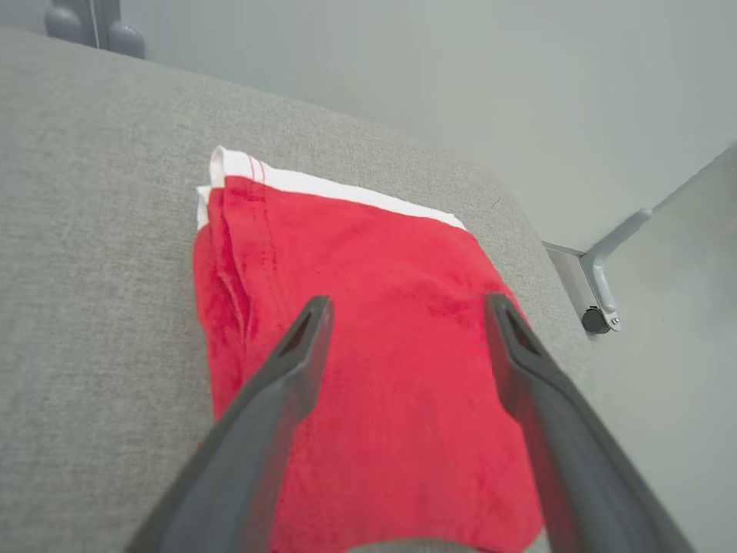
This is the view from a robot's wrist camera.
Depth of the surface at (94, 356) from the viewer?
approximately 0.144 m

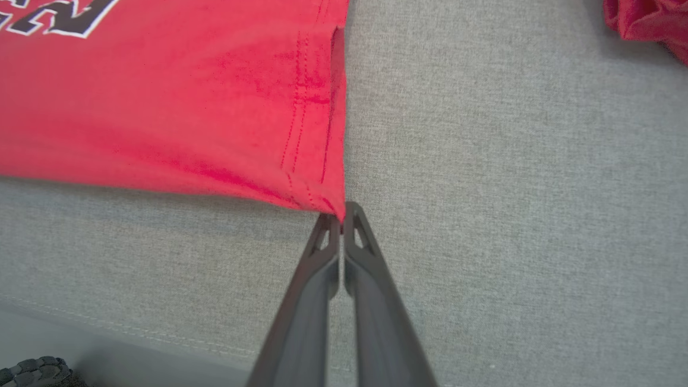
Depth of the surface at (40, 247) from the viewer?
approximately 0.176 m

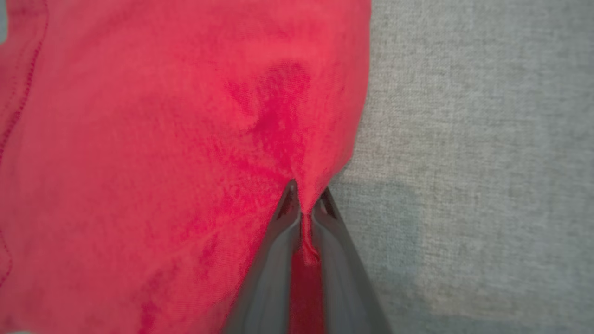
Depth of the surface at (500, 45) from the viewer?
approximately 0.091 m

